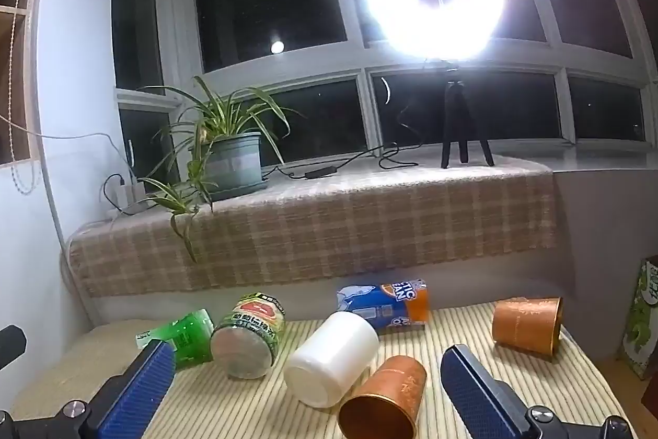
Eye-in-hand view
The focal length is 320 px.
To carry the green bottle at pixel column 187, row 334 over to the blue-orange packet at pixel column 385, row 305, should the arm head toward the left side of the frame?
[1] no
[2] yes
1
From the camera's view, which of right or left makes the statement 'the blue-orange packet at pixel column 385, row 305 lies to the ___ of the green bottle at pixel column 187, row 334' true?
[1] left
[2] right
2
